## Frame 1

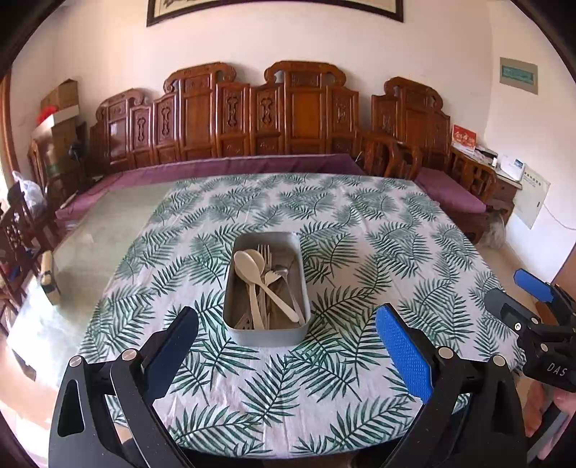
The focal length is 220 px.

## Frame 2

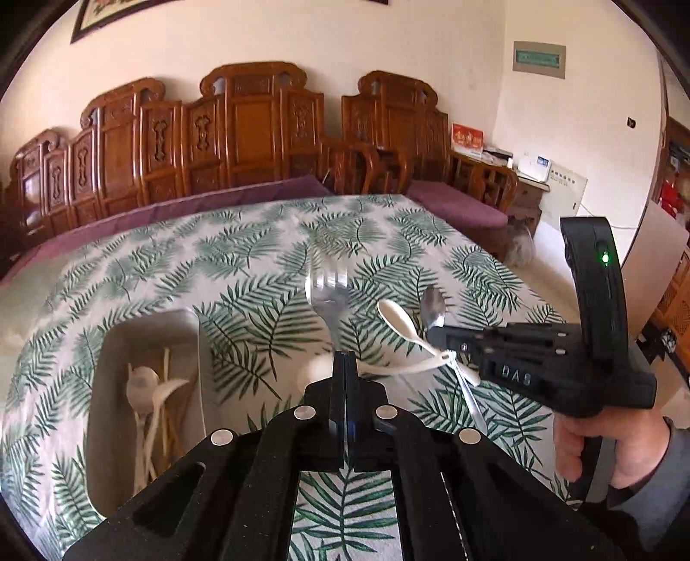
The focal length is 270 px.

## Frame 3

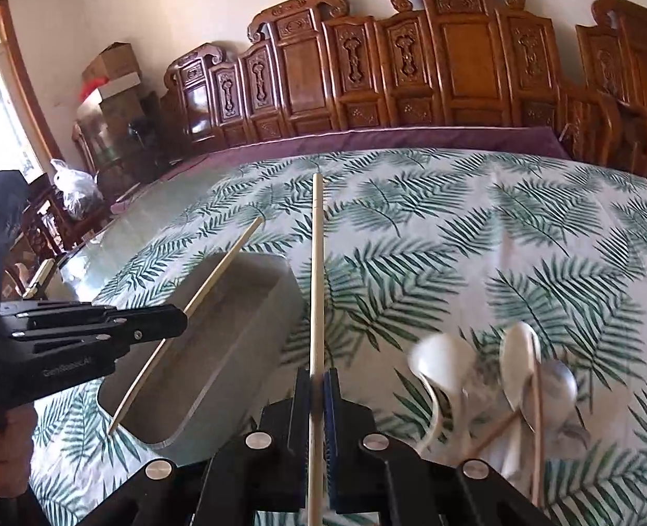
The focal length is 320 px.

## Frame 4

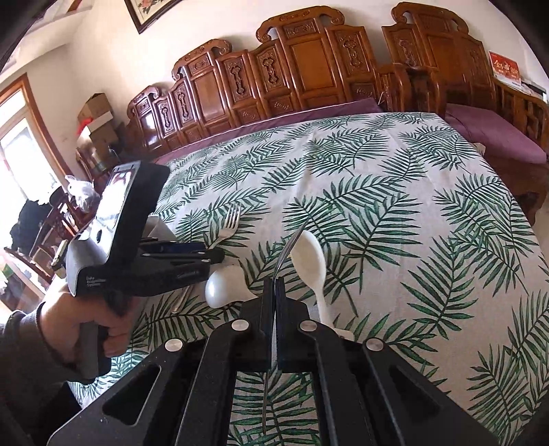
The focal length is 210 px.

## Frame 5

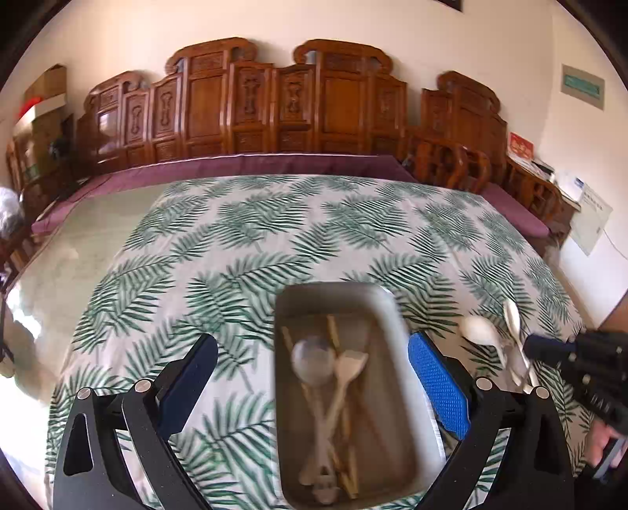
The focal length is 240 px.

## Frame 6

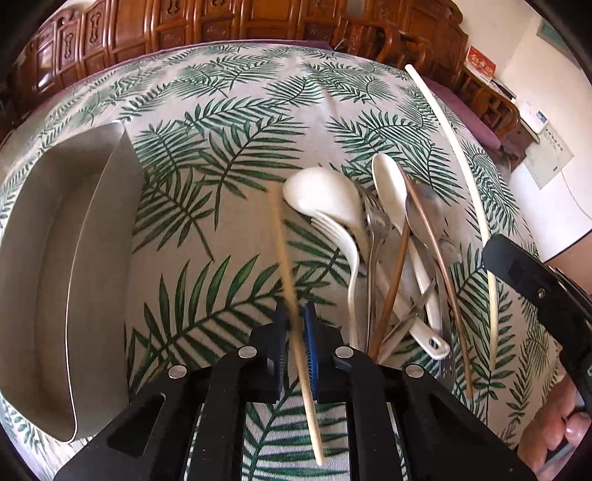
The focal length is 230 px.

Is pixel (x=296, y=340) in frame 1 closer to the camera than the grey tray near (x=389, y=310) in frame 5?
no
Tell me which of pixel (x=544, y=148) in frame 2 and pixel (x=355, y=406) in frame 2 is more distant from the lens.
pixel (x=544, y=148) in frame 2
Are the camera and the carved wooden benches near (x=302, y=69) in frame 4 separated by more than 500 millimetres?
yes
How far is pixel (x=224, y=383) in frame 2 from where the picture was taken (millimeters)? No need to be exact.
238 millimetres
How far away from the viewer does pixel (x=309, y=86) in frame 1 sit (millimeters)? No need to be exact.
1131 millimetres
